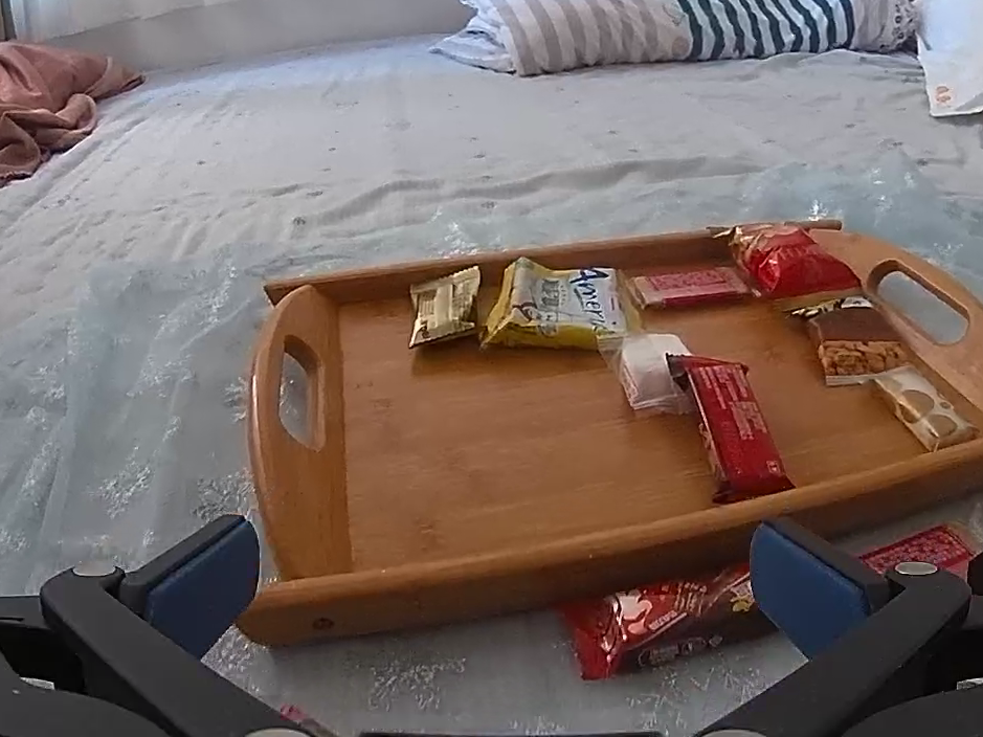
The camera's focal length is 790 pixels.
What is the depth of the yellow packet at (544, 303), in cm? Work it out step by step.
Real size: about 6.9 cm
Opposite edges: (496, 301), (627, 307)
Size in the image = sqrt((627 - 496)^2 + (307 - 301)^2) = 131 px
Distance = focal length * real size / size in the image = 790 * 6.9 / 131 = 41.6 cm
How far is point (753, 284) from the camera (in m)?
0.448
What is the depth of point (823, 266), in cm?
41.8
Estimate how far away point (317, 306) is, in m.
0.432
